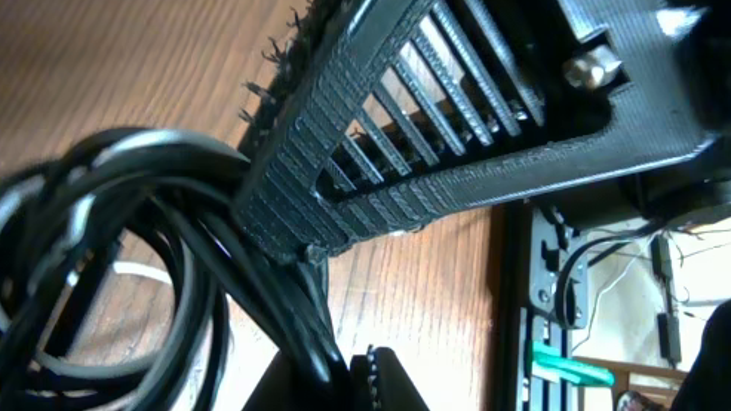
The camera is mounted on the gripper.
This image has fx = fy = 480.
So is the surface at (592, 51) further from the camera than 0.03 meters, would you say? Yes
